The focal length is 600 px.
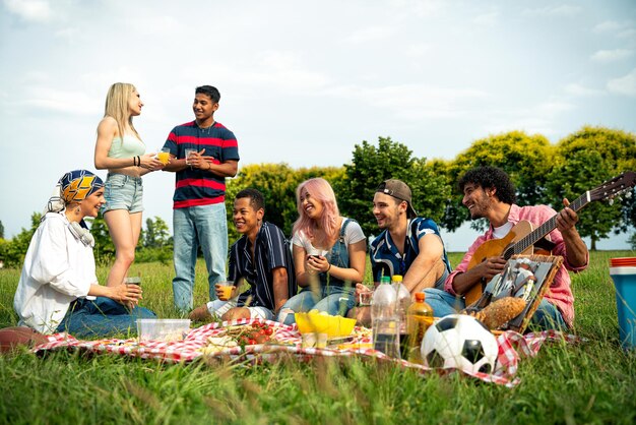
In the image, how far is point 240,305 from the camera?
19.6ft

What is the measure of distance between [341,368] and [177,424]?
1.24 m

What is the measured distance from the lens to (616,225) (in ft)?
105

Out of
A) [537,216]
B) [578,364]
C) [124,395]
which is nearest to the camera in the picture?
[124,395]

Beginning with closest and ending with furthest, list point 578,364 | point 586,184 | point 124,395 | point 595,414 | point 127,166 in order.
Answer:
point 595,414 < point 124,395 < point 578,364 < point 127,166 < point 586,184

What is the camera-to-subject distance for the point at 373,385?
296cm

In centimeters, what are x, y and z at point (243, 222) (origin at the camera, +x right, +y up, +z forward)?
(-74, -10, 595)

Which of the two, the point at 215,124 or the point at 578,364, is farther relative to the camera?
the point at 215,124

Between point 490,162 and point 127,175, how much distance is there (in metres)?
34.6

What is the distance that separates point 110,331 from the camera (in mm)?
5039

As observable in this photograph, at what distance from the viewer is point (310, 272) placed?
5.77 meters

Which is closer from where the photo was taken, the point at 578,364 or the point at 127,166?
the point at 578,364

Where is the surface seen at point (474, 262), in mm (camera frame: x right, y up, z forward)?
(1362, -436, 5242)

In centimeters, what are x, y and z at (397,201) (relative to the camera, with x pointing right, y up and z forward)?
(73, 10, 557)

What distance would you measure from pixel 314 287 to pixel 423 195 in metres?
24.1

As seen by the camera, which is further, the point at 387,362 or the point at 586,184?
the point at 586,184

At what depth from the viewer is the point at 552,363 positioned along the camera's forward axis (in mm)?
3424

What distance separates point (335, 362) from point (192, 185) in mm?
4173

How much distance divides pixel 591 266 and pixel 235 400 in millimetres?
11419

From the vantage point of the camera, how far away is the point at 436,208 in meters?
30.0

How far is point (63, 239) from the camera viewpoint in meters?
4.88

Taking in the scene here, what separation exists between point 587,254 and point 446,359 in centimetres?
196

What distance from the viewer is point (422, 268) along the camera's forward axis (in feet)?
17.3
